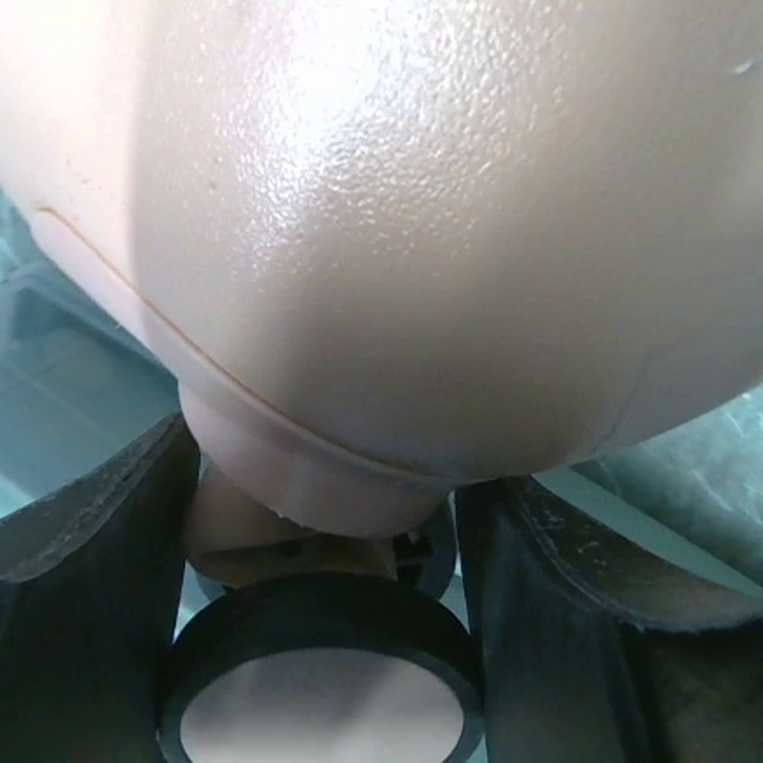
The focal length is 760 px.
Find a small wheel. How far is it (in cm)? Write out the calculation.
Pixel: (323, 666)
Edges: (164, 667), (479, 667)
Apparent span = 479 - 164 = 315 px
Physical span ≈ 4.9 cm
Depth = focal length · physical span / apparent span = 760 · 4.9 / 315 = 11.8 cm
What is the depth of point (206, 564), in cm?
12.6
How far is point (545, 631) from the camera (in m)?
0.084
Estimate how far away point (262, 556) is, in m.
0.124
